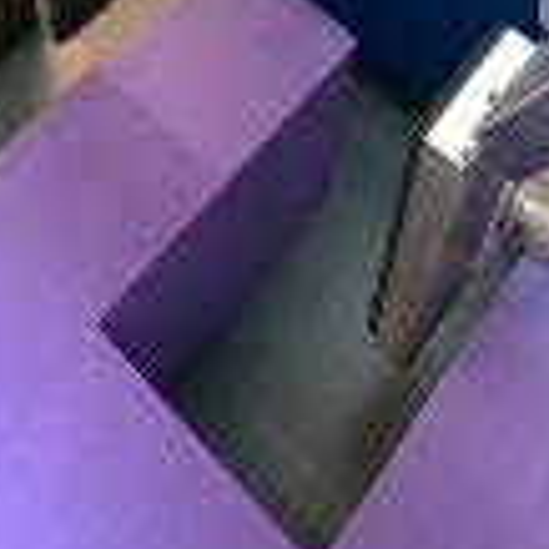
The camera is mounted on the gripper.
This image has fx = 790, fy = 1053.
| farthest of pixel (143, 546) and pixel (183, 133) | Pixel (183, 133) |
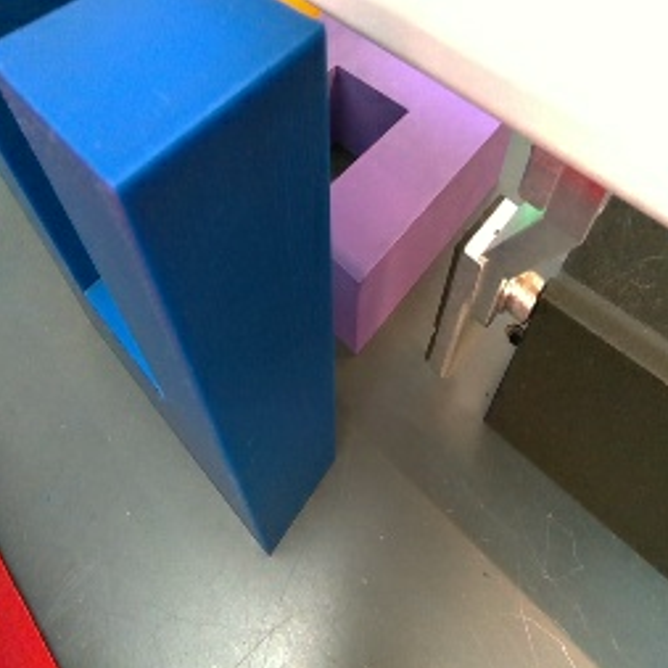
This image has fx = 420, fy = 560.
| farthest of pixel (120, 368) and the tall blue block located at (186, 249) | Pixel (120, 368) |
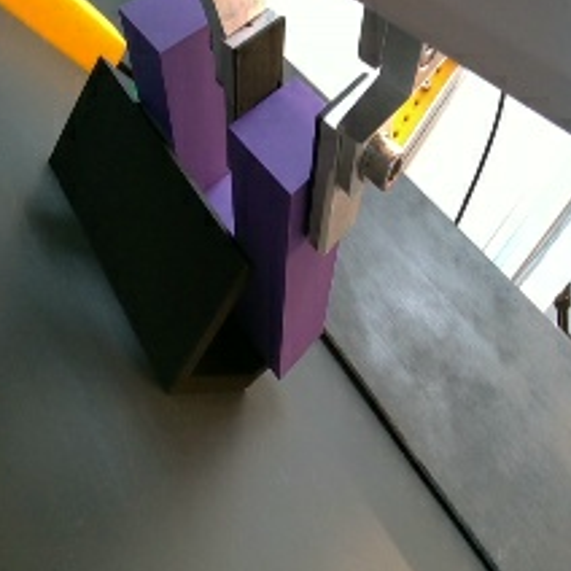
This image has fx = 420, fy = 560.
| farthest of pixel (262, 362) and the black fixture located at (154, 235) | Pixel (262, 362) |
